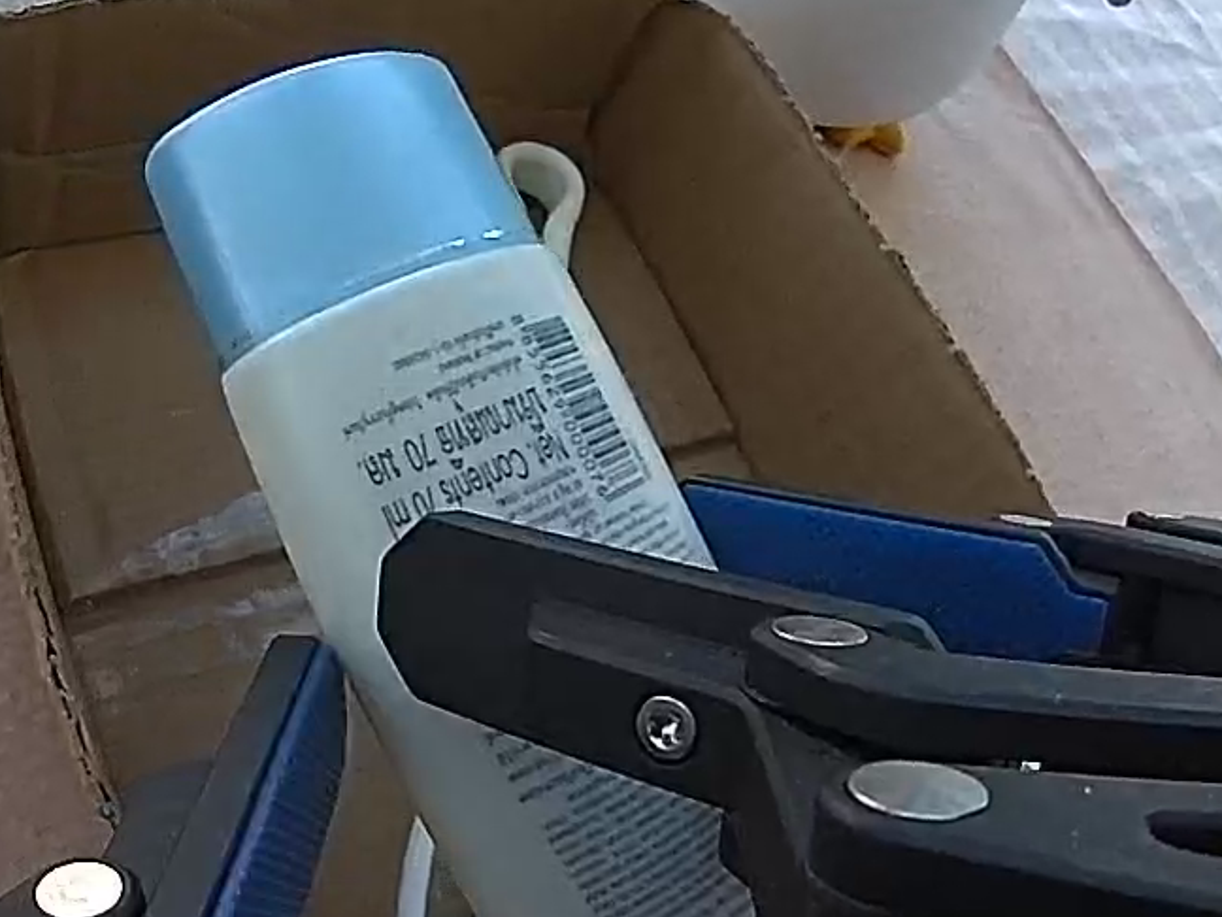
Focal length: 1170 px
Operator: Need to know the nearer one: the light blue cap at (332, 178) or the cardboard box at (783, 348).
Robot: the light blue cap
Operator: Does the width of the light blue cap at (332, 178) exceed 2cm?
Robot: yes
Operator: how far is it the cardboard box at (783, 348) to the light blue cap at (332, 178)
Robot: roughly 150mm
